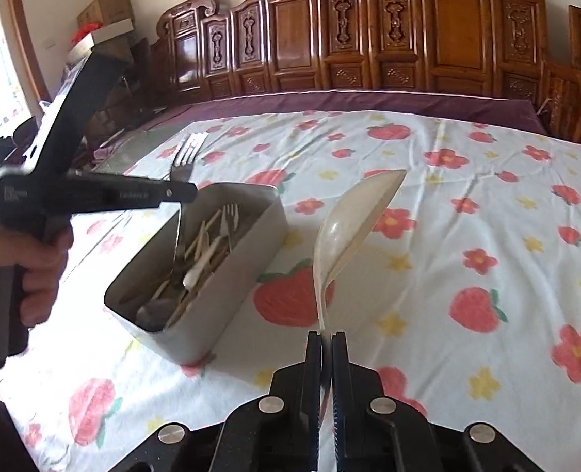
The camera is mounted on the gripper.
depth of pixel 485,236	30 centimetres
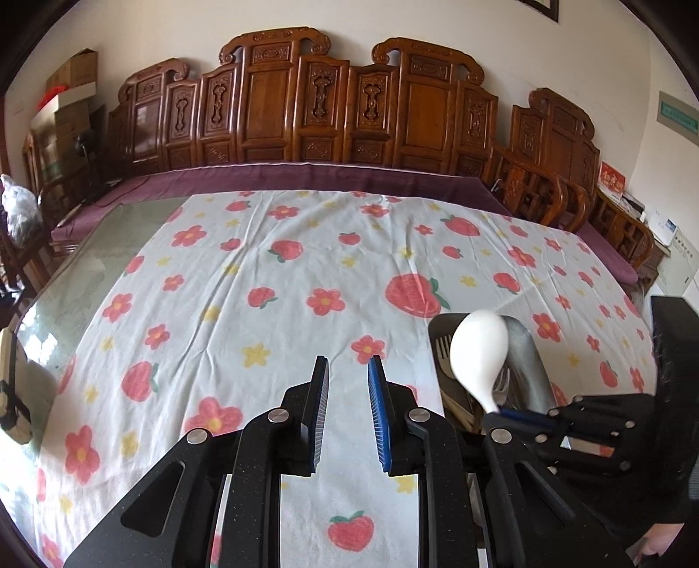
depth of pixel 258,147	103 centimetres
